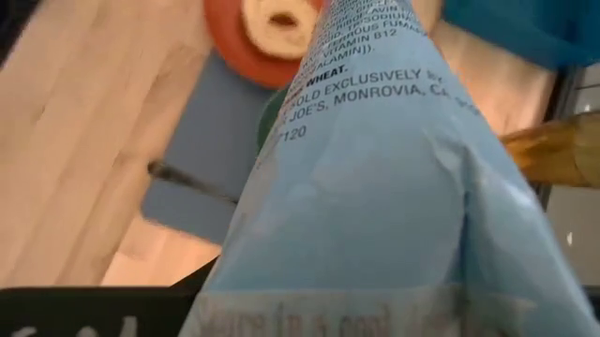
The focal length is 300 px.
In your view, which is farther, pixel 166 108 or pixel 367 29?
pixel 166 108

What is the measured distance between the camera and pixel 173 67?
0.38 meters

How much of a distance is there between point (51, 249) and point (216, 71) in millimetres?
285

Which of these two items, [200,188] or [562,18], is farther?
[562,18]

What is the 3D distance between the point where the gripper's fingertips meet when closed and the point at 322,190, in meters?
0.05

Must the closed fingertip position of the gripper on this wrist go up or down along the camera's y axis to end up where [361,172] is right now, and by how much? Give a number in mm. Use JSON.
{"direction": "up", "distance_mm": 18}

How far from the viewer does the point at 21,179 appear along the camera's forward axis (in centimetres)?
34.2

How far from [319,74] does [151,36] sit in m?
0.38

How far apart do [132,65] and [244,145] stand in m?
0.17

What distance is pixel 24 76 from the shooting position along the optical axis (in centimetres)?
34.7

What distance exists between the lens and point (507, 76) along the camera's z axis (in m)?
0.50

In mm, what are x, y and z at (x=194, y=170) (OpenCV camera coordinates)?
(-129, 0, 382)

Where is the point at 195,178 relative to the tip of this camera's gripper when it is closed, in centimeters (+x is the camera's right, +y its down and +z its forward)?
(-13.8, -0.9, 27.2)

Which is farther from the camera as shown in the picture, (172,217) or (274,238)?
(172,217)

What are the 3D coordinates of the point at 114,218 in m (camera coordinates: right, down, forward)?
(-0.218, 0.057, 0.362)

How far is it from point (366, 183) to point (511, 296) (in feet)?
0.09

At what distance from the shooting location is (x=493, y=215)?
0.169 ft

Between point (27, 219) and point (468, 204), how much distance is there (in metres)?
0.45

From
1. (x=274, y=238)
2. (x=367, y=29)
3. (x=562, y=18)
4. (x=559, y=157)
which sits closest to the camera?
(x=274, y=238)

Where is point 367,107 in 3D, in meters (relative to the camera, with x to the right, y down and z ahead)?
(0.016, -0.014, 0.068)

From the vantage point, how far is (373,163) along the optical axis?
0.06 meters

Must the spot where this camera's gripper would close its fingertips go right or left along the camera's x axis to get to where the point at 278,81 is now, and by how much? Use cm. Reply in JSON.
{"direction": "left", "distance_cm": 3.4}

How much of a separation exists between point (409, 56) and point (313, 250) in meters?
0.05

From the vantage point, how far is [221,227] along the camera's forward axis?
0.39m

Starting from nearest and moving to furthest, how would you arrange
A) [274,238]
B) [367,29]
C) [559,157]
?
1. [274,238]
2. [367,29]
3. [559,157]

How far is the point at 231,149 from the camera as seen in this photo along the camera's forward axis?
393 mm

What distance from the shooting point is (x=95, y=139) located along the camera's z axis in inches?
14.19
